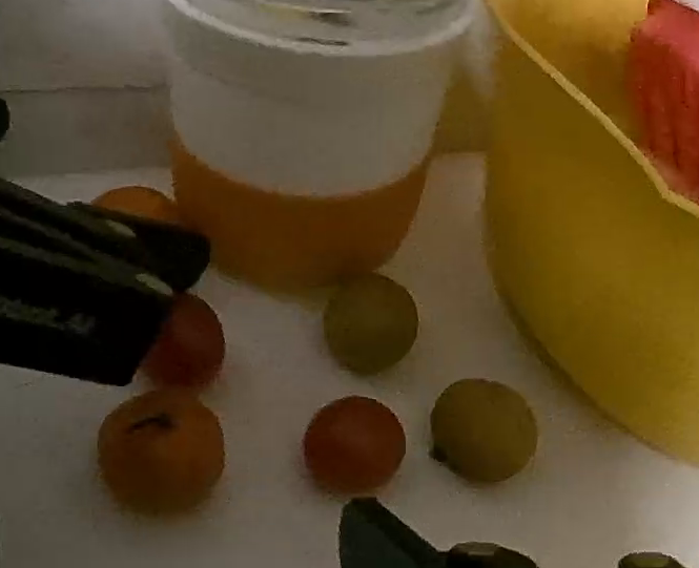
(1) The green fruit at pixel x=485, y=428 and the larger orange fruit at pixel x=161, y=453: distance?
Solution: About 83 mm.
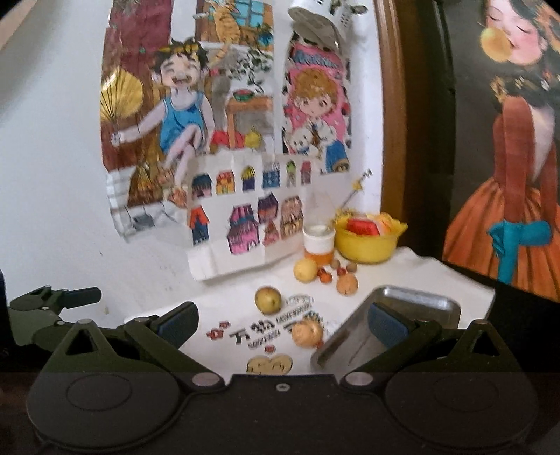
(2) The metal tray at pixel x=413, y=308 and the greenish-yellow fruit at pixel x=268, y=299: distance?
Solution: About 301 mm.
